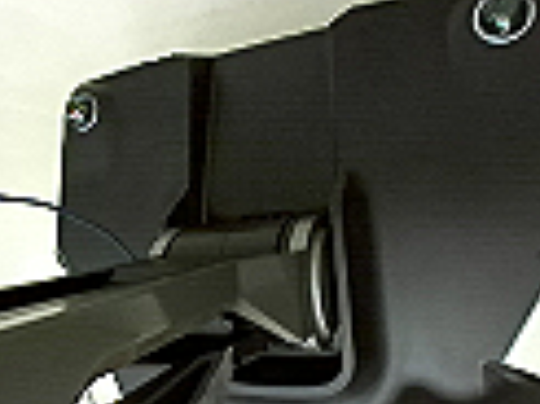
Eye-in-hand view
The distance from the camera to point (463, 335) is 354mm.
The estimated distance from point (344, 278) to point (309, 59) is 283mm.
The distance between the lens and point (335, 68) is 427mm.
